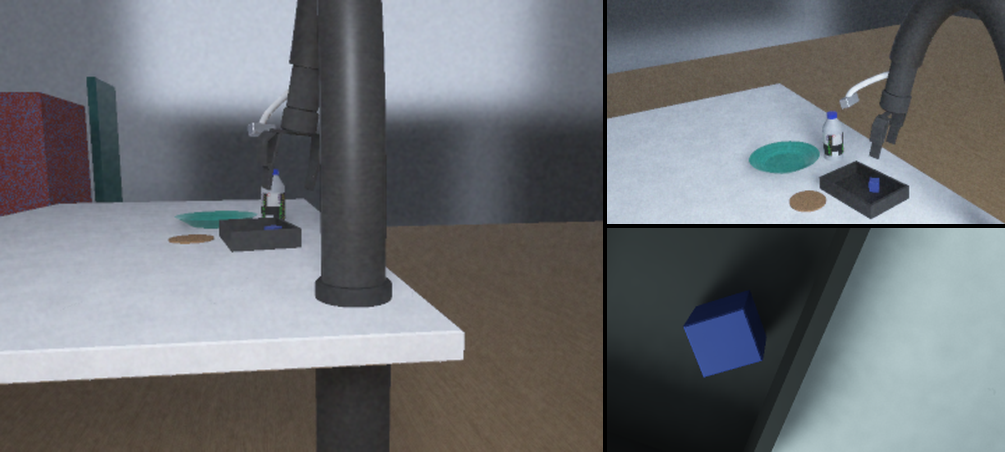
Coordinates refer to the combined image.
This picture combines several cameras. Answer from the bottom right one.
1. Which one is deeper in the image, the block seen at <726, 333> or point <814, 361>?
point <814, 361>
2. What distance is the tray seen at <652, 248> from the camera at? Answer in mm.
roughly 204mm
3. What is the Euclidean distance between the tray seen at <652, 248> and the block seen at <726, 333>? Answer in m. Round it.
roughly 0.05m
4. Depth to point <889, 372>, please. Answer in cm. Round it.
roughly 23cm
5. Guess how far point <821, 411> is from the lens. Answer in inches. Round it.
roughly 9in
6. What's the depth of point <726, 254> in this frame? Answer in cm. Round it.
roughly 21cm
